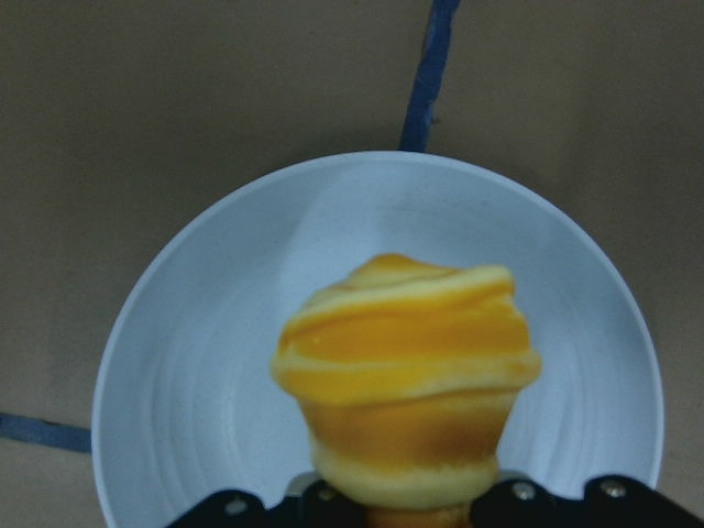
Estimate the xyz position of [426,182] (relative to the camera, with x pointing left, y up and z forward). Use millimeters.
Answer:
(-24, 27, 178)

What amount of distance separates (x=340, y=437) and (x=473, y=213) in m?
0.104

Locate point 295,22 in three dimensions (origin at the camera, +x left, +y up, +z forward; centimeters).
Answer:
(2.4, 8.9, 19.0)

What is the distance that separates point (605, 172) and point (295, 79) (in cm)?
12.6

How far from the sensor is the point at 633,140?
0.653ft

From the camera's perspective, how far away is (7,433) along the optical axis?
199 mm

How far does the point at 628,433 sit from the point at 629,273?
0.063m

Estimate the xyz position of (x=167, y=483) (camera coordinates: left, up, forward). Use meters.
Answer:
(0.072, -0.084, 0.190)

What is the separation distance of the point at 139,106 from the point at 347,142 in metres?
0.079

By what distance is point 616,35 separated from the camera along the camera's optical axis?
0.641 feet

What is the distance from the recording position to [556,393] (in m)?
0.205

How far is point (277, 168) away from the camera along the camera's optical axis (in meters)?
0.195

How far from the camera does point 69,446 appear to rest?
200 mm

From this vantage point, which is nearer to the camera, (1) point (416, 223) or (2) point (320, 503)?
(2) point (320, 503)

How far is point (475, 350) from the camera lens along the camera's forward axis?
0.116 meters

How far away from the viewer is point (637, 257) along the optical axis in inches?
8.01

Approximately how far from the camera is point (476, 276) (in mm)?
124

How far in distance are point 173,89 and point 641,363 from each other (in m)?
0.205

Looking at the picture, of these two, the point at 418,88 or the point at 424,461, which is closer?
the point at 424,461

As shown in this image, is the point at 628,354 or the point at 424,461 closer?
the point at 424,461

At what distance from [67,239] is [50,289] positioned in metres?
0.021
